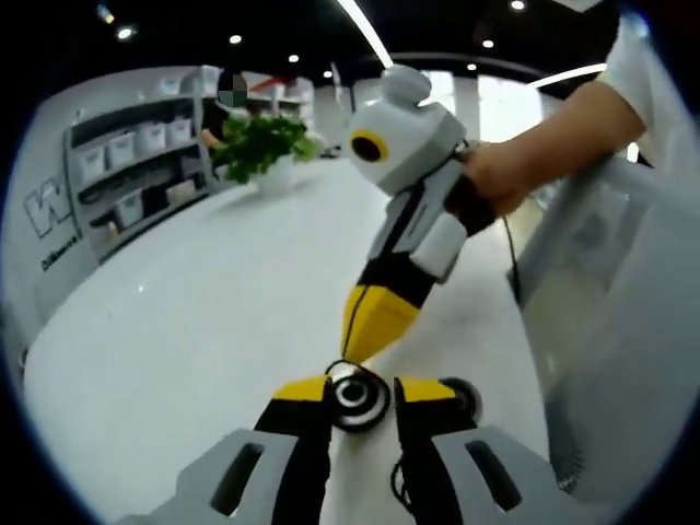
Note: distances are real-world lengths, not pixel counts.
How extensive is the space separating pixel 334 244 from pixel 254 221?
266 millimetres

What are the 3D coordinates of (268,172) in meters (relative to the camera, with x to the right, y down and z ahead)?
(-0.293, -0.317, 0.676)

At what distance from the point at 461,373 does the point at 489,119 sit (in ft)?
17.87

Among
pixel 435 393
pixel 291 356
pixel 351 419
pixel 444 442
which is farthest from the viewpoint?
pixel 291 356

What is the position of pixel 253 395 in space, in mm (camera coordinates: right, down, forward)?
(-82, 98, 150)

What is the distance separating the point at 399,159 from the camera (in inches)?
5.43

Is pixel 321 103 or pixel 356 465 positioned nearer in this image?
pixel 356 465

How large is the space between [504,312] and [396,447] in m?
0.16

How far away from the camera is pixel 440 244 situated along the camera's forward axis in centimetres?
11.3

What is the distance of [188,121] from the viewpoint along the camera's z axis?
4.865 feet

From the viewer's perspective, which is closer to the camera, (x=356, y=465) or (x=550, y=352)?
(x=356, y=465)

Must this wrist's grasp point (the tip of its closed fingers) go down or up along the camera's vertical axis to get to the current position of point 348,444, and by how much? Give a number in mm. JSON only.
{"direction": "down", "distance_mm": 52}

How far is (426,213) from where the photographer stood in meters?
0.12

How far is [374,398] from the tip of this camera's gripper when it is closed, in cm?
2.1

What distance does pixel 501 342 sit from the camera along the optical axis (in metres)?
0.17

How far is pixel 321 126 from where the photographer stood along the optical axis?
4.41m

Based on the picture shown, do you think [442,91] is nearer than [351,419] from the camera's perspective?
No

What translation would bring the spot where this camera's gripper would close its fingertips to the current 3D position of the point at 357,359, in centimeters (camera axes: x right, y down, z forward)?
(-0.4, -0.8, 1.0)

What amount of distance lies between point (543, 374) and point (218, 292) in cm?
37.6

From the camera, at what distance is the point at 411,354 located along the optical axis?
17.5cm

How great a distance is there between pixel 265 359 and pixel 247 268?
17.7 cm

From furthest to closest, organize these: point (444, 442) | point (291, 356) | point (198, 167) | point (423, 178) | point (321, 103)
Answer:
point (321, 103) → point (198, 167) → point (291, 356) → point (423, 178) → point (444, 442)

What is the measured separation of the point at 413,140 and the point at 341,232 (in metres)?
0.28

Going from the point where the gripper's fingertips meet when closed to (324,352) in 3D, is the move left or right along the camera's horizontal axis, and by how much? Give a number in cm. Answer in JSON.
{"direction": "left", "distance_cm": 3.2}

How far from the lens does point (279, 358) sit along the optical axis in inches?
7.15

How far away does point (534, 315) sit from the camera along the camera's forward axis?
0.19m

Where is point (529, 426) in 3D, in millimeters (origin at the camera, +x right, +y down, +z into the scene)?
(120, 109, 101)
